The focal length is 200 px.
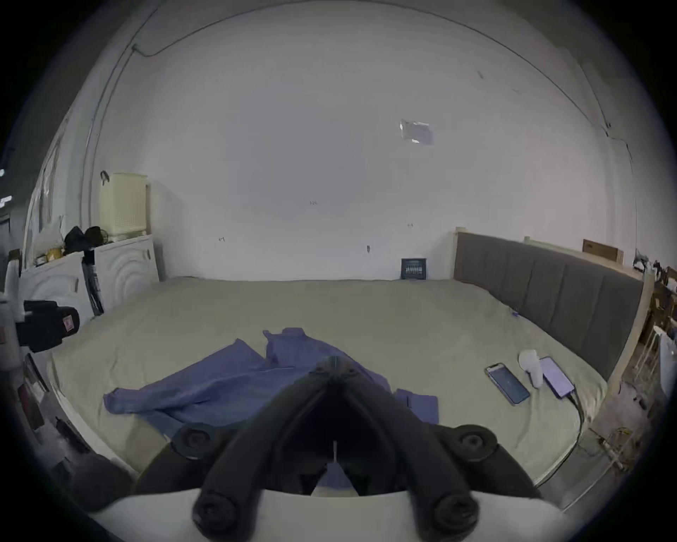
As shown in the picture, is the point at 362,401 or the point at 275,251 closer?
the point at 362,401

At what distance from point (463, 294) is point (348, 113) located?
1.252 meters

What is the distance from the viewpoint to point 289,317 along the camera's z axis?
721mm

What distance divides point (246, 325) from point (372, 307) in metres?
0.494

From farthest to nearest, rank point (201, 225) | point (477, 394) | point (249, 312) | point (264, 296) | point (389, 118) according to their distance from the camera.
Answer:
point (201, 225) > point (389, 118) > point (264, 296) > point (249, 312) > point (477, 394)

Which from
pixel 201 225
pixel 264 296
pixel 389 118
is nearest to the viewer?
pixel 264 296

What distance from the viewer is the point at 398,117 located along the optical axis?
40.20 inches

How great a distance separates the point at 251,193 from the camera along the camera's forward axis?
113.1cm

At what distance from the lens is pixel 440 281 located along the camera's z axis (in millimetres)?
1133

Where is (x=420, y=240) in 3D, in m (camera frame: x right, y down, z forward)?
(0.533, -0.199, 1.230)

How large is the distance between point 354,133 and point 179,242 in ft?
4.753

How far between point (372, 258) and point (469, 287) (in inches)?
23.97

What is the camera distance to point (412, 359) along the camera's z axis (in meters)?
0.483

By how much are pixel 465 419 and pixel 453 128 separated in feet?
5.286

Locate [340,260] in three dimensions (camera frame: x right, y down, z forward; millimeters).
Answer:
(13, -70, 1250)

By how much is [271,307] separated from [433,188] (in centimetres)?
118.3

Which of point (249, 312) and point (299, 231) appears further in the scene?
point (299, 231)

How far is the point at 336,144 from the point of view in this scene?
1.071 metres

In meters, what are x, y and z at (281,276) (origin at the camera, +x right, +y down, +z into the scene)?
(-0.373, 0.035, 1.267)

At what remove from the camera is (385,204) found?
117.2cm

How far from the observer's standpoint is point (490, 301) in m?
0.715

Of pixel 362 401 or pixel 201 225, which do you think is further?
pixel 201 225

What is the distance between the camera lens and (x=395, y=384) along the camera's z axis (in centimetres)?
40.3
